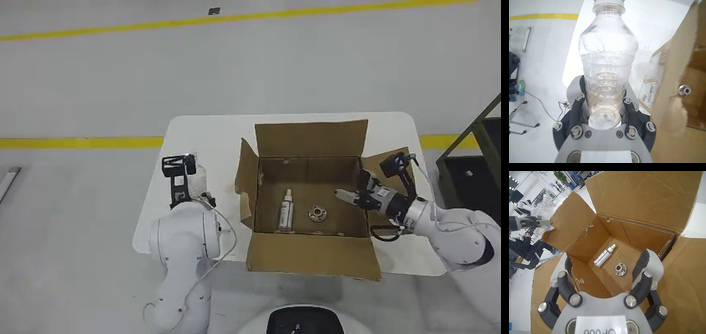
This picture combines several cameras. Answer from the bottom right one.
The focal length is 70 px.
Q1. From where this photo was taken, how far away is the flange at pixel column 620, row 269?
A: 46.0 cm
B: 18.5 cm
C: 29.1 cm
A1. C: 29.1 cm

Q2. Determine whether point column 660, row 307 is positioned at a distance of less than 13 cm from the camera.
A: Yes
B: No
A2. A: Yes

Q3. Let me know the depth of point column 611, row 227.
A: 68.5 cm
B: 33.7 cm
A3. B: 33.7 cm

Q4. Quick one: depth of the spray bottle at pixel column 604, row 255?
A: 34.6 cm
B: 57.7 cm
C: 12.4 cm
D: 20.7 cm
A4. A: 34.6 cm

Q5. i need the depth for point column 574, row 215
A: 29.7 cm
B: 56.7 cm
C: 15.5 cm
A5. A: 29.7 cm

